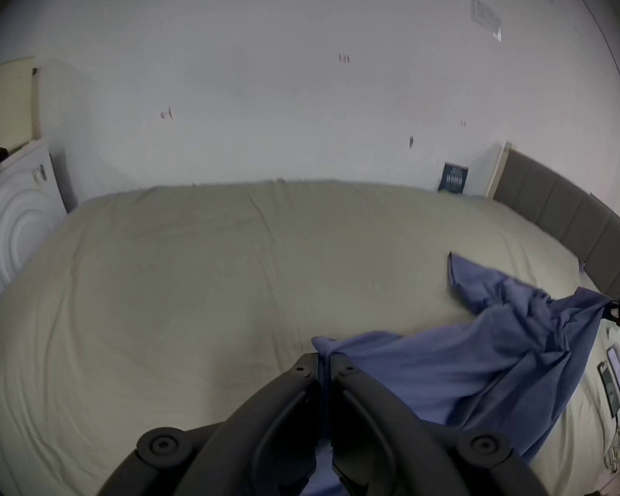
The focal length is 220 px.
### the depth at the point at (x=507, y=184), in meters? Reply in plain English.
The estimated depth of the point at (x=507, y=184) from the camera is 0.826 m.

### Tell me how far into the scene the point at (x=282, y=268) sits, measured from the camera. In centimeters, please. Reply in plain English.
From the viewpoint of this photo, the point at (x=282, y=268) is 39.7 cm away.

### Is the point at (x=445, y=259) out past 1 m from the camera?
Nope.

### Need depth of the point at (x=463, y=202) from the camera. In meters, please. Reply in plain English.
The distance between the lens and the point at (x=463, y=202) is 0.801 m.

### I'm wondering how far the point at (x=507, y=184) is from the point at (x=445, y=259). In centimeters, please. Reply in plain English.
The actual distance between the point at (x=445, y=259) and the point at (x=507, y=184) is close to 87.7 cm.

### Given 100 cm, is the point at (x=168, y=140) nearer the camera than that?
Yep.

